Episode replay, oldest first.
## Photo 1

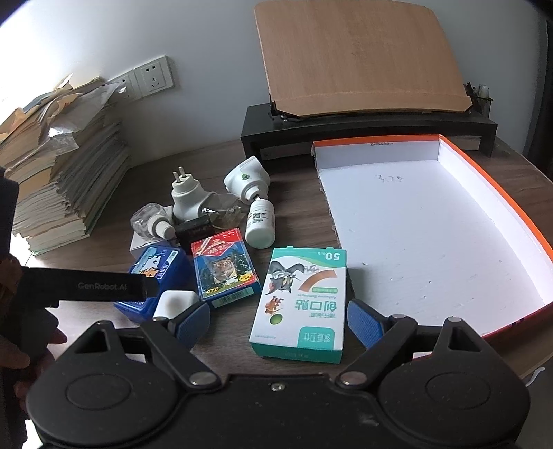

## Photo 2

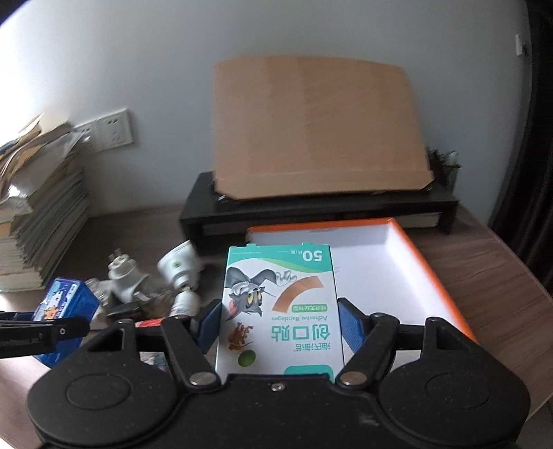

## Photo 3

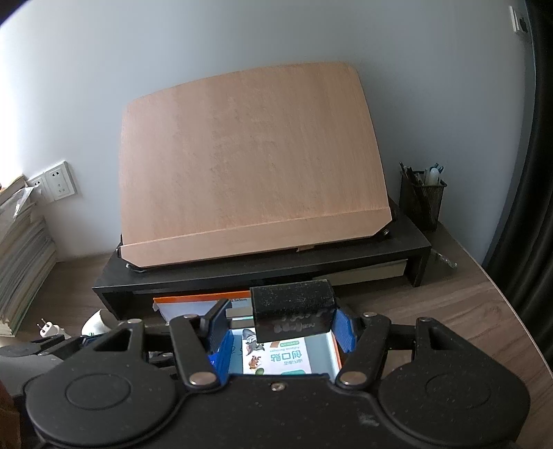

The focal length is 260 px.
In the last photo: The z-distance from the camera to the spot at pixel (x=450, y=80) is 357 mm.
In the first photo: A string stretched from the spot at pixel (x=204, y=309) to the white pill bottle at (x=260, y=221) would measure 171 mm.
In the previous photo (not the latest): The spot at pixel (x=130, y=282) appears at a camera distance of 301 mm.
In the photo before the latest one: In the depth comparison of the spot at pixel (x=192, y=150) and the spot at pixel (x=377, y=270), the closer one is the spot at pixel (x=377, y=270).
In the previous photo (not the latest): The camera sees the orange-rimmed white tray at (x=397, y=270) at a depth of 360 mm.
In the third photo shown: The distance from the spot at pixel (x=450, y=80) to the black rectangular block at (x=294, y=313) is 549 mm.
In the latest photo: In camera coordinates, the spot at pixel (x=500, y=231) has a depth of 554 mm.
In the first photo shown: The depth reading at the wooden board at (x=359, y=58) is 350 mm.
